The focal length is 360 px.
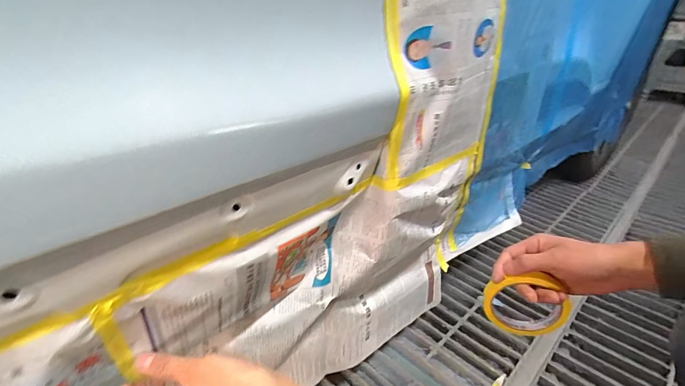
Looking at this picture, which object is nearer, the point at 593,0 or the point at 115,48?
the point at 115,48

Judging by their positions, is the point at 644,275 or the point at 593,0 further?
the point at 593,0

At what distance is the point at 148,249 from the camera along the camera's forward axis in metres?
0.28

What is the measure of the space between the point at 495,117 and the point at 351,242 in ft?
1.03

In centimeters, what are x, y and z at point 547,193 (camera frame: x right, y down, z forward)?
(77.7, 0.1, 137.0)

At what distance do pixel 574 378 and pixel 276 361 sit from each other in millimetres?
590

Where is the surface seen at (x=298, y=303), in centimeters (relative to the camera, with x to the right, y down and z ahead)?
(-6.1, 15.4, 50.5)

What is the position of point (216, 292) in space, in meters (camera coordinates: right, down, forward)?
(-0.129, 0.101, 0.368)

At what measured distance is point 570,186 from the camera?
1.49m

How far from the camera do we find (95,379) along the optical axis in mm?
338

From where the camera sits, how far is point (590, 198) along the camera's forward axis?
1.37 metres

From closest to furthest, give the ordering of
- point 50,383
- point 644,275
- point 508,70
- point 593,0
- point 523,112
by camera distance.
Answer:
1. point 50,383
2. point 644,275
3. point 508,70
4. point 523,112
5. point 593,0

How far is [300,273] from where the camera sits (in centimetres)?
50.0

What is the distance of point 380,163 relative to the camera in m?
0.46

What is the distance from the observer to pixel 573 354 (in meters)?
0.76

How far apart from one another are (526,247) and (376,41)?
310 millimetres

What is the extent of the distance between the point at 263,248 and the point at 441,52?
0.977 ft

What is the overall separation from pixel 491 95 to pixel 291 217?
1.172 ft

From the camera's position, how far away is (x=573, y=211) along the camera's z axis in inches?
49.56

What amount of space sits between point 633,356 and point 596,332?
0.07 m

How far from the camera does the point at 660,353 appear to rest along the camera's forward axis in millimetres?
754

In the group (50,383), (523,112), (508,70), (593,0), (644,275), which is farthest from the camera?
(593,0)
